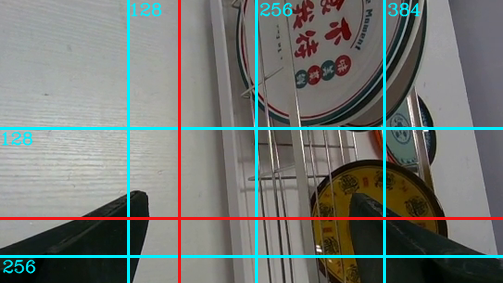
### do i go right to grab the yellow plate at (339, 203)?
Yes.

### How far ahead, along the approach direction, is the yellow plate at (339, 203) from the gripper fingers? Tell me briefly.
5.8 inches more.

